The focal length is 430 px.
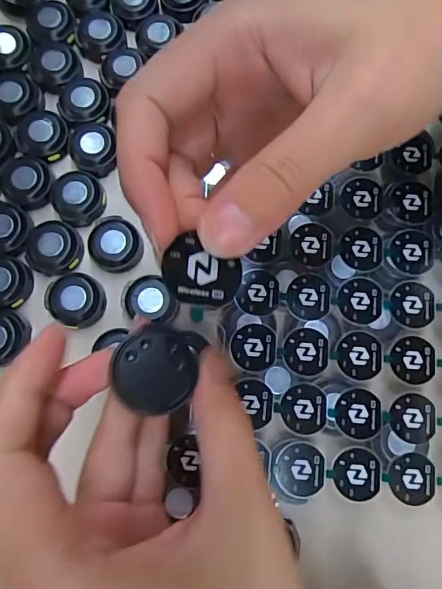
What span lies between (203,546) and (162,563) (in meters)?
0.01

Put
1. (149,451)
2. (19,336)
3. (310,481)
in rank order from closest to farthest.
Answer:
(149,451) < (310,481) < (19,336)

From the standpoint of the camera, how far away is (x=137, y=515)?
0.14 metres

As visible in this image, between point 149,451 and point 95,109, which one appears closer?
point 149,451

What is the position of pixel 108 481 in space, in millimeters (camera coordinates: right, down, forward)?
(-37, 61, 141)

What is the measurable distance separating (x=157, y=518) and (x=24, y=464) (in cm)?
5.2

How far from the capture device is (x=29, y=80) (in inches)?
10.13

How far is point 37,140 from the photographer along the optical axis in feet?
0.81

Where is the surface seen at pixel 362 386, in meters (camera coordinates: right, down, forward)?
(0.072, 0.047, 0.219)

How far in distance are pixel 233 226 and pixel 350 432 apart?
14.1cm

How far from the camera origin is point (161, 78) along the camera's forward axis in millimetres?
125

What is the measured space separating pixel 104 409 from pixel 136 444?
0.65 inches

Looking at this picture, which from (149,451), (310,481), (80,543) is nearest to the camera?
(80,543)

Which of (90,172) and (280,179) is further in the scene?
(90,172)

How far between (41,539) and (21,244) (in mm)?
179

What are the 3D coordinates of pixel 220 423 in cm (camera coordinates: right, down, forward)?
(0.0, 4.2, 13.9)

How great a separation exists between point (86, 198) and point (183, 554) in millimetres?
190

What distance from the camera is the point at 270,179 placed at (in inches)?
4.69

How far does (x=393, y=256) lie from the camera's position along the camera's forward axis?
0.23m

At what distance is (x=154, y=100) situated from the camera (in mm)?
124

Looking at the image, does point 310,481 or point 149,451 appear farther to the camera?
point 310,481

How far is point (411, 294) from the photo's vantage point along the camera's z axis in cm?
22.8

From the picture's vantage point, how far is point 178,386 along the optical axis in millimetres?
146
